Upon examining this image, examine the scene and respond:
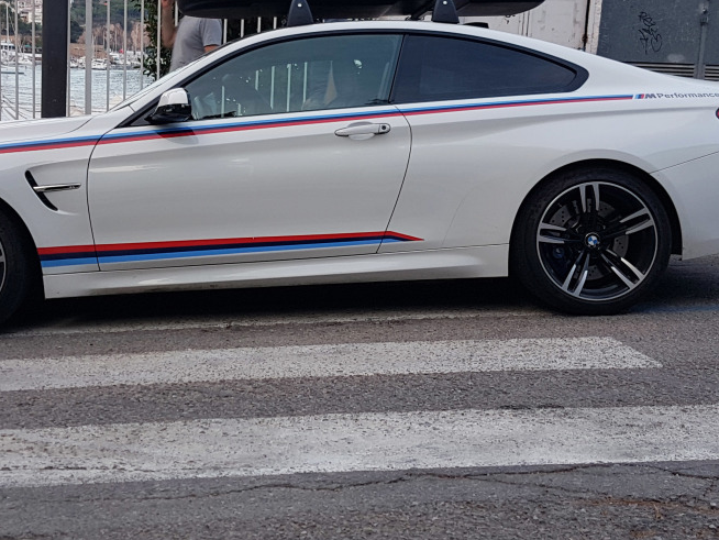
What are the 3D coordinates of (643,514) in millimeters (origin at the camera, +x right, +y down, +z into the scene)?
(828, 710, 3350)

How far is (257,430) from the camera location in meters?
4.07

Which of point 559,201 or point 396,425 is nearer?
point 396,425

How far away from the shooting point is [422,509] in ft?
11.0

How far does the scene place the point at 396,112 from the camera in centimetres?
572

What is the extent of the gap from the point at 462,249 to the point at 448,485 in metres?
2.36

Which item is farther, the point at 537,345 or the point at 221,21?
the point at 221,21

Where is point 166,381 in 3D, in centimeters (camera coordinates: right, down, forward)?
(-82, 47, 473)

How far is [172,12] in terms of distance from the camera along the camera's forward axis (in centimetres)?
877

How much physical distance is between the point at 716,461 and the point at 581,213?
2227 millimetres

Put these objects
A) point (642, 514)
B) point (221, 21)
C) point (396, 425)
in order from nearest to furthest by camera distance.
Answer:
point (642, 514), point (396, 425), point (221, 21)

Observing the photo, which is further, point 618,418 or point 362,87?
point 362,87

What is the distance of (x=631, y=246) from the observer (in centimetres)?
587

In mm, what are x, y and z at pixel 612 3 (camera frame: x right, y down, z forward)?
(2563, -2694, 11268)

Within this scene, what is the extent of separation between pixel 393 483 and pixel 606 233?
268 centimetres

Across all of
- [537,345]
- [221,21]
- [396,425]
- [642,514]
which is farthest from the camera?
[221,21]

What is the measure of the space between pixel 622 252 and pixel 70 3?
5684 mm

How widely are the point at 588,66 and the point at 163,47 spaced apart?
4.97 meters

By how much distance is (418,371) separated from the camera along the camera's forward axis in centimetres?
483

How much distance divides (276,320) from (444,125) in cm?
134

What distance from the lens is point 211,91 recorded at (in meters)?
5.71

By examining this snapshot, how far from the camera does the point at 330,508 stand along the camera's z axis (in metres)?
3.37

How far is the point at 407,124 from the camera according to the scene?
570cm
